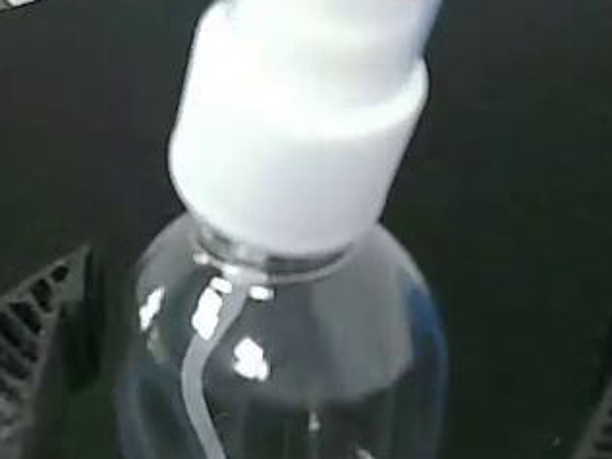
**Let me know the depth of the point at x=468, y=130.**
27.6 centimetres.

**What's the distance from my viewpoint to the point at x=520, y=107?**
28.7 centimetres.

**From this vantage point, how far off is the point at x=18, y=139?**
26.2 centimetres.

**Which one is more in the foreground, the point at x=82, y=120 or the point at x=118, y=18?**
The point at x=82, y=120.

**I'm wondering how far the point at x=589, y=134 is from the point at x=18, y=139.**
17.5 centimetres.

